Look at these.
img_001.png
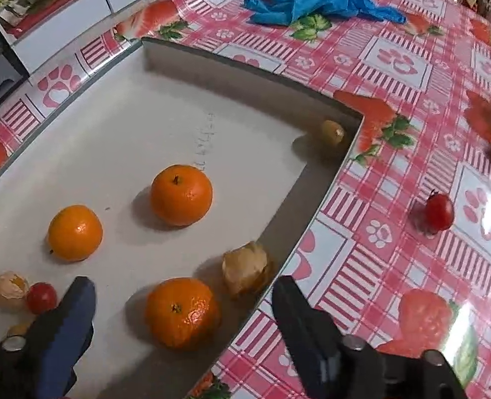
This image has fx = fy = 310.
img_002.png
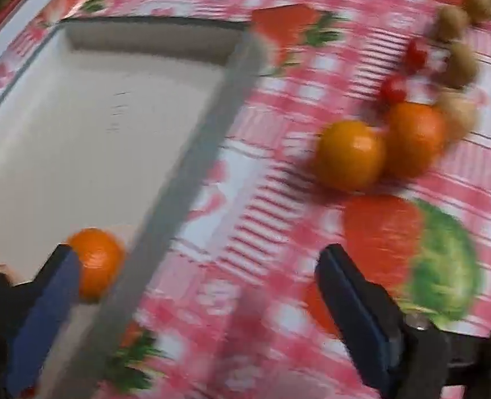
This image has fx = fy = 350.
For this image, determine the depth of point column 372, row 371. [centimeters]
7.7 cm
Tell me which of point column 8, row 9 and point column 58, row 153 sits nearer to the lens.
point column 58, row 153
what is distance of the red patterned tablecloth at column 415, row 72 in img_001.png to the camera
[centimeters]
26.9 cm
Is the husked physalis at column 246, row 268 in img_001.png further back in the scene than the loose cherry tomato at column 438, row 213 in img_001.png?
no
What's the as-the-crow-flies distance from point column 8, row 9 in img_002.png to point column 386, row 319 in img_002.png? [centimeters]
164.0 cm
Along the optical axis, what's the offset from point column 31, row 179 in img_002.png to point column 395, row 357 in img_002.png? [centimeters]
-16.3 cm
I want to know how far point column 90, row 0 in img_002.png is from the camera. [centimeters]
31.2 cm
